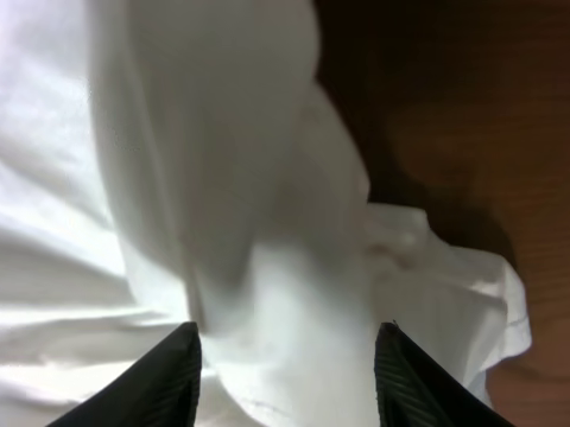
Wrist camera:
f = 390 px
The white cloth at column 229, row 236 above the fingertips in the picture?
yes
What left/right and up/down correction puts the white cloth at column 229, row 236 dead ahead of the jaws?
left 0.018 metres, then up 0.014 metres
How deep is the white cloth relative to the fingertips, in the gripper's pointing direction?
around 0.034 metres
